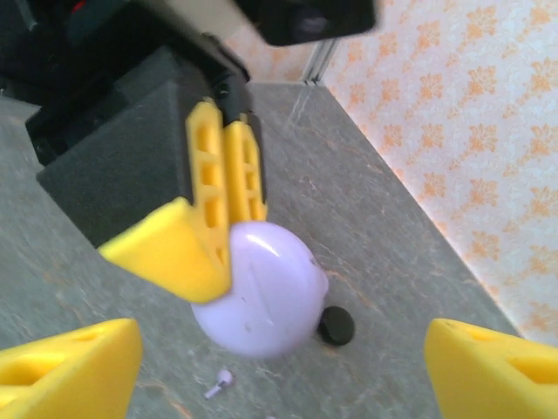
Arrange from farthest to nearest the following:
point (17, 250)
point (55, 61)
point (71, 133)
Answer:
point (17, 250), point (71, 133), point (55, 61)

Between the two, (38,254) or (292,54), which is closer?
(38,254)

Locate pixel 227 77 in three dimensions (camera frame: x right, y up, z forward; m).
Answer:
(-0.021, 0.051, 0.134)

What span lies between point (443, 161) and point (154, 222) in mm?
656

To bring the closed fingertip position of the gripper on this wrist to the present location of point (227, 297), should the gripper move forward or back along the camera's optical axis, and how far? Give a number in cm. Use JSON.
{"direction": "forward", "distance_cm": 2.2}

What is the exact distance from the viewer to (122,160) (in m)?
0.10

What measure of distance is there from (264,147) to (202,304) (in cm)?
52.0

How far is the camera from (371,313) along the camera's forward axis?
47.5 cm

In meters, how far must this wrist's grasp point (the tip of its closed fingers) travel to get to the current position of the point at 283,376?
0.33

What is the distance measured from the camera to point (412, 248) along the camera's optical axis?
1.930 feet

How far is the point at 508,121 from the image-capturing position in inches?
21.49

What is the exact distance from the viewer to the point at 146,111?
0.315 ft

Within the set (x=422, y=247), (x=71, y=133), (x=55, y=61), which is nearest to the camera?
(x=55, y=61)

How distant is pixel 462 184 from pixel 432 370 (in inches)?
24.14

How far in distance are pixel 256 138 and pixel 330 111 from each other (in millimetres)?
671

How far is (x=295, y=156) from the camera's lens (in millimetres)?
630

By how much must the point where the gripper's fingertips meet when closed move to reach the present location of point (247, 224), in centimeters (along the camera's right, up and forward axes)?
(-1.3, 2.9, 2.7)

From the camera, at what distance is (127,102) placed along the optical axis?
0.342 ft

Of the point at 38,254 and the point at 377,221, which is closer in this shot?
the point at 38,254

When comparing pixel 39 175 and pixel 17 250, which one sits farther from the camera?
pixel 17 250

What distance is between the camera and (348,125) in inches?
30.23

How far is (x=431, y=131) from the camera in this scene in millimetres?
660

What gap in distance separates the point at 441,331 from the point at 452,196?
62.7cm

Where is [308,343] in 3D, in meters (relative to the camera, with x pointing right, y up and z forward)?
(0.031, -0.167, 0.416)

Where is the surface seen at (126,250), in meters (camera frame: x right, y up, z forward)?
(-0.047, -0.013, 0.102)

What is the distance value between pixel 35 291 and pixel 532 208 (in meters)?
0.68

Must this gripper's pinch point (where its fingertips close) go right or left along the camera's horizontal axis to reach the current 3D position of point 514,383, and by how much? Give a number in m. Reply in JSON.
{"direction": "right", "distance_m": 0.041}
